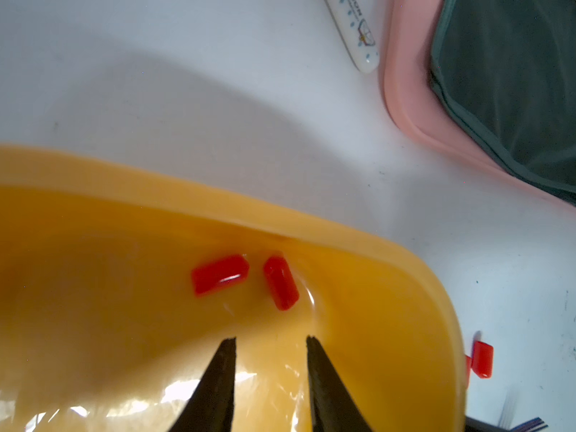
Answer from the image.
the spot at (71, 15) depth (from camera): 79 millimetres
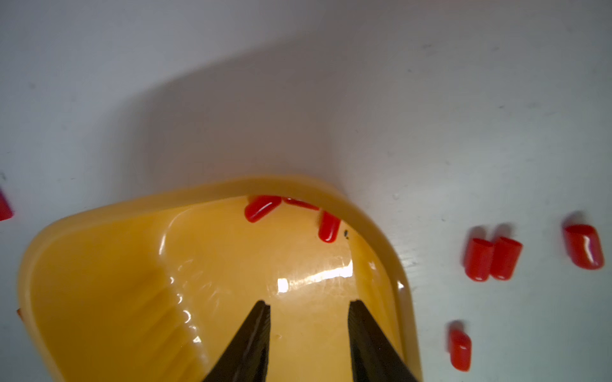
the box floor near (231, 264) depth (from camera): 151 millimetres
